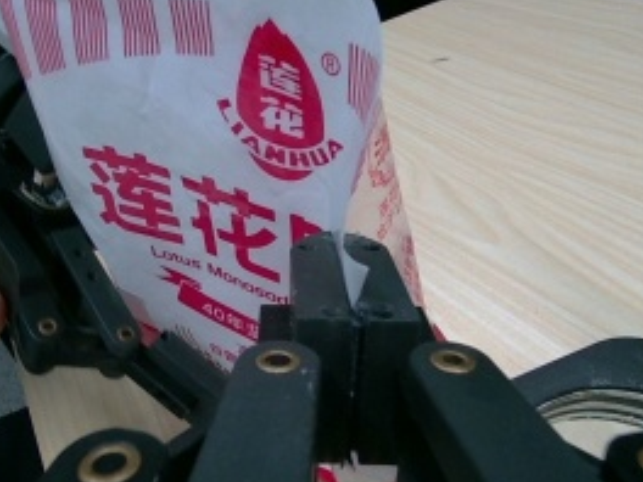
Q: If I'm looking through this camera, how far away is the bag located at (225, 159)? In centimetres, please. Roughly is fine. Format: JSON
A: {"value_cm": 13}
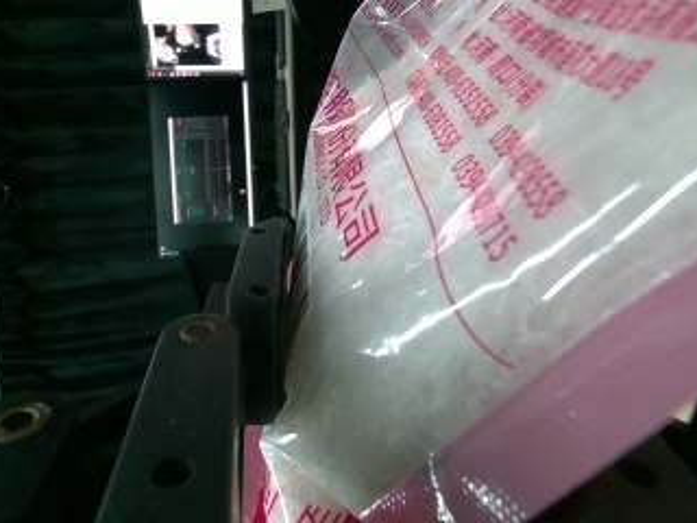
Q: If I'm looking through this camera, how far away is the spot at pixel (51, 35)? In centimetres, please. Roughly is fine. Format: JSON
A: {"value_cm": 167}
